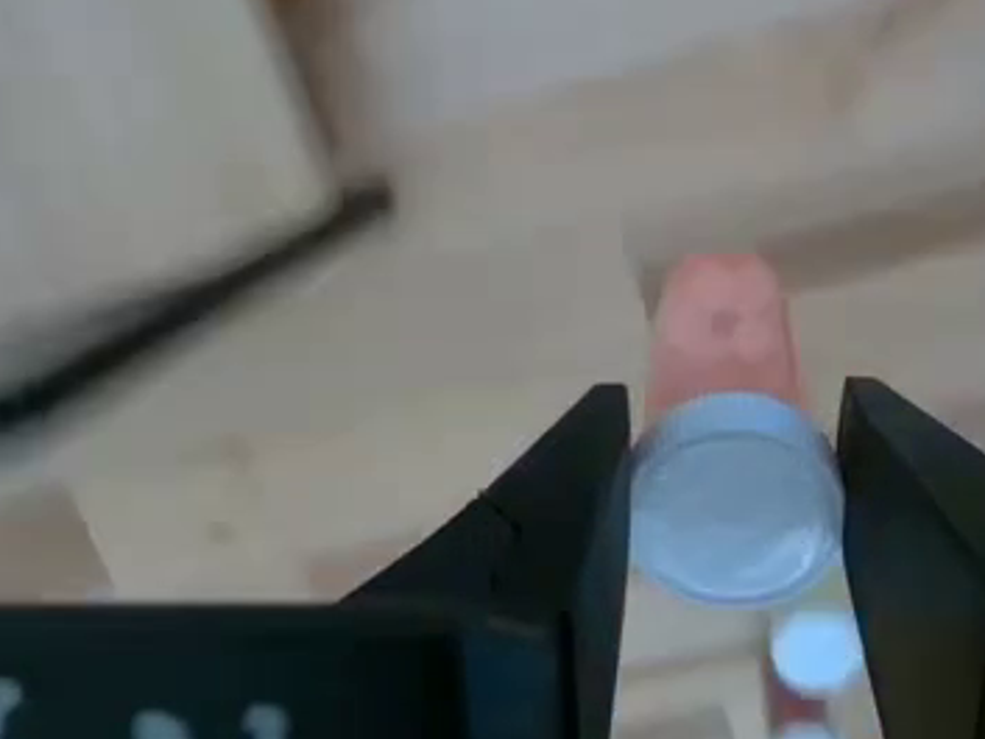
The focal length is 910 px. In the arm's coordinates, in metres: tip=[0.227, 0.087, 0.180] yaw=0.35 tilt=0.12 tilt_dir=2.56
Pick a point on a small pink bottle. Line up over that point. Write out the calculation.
Small pink bottle: at (726, 458)
Going straight down, the gripper lands at: (718, 424)
Gap right in the picture ≈ 0.001 m
Gap up in the picture ≈ 0.003 m
Picture right, in the arm's axes = (cos(yaw), sin(yaw)) = (cos(0.35), sin(0.35)) = (0.939, 0.343)
Picture up, in the arm's axes = (-sin(yaw), cos(yaw)) = (-0.343, 0.939)
Move = gap right × picture right + gap up × picture up = 0.001 × (0.939, 0.343) + 0.003 × (-0.343, 0.939) = (0.000, 0.003) m
Goal = tip + move = (0.227, 0.087) + (0.000, 0.003) = (0.227, 0.090) m
Length of the move = √(0.000² + 0.003²) = 0.003 m
Already lined up (within 0.02 m)? 0.003 < 0.02, so yes
